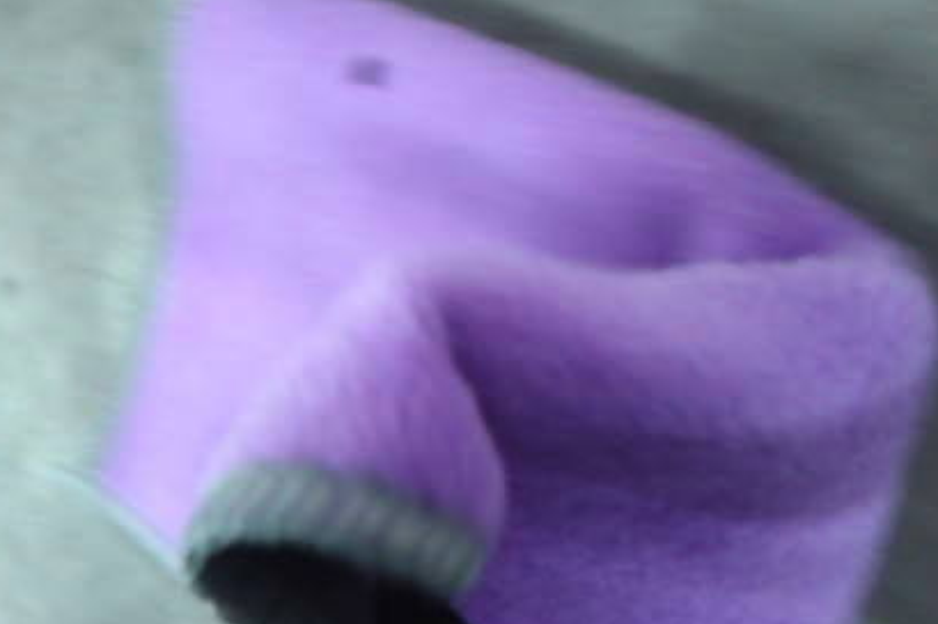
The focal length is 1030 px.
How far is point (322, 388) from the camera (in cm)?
11.1
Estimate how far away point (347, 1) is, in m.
0.17
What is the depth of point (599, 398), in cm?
12.8
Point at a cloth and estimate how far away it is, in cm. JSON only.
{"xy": [510, 342], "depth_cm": 12.8}
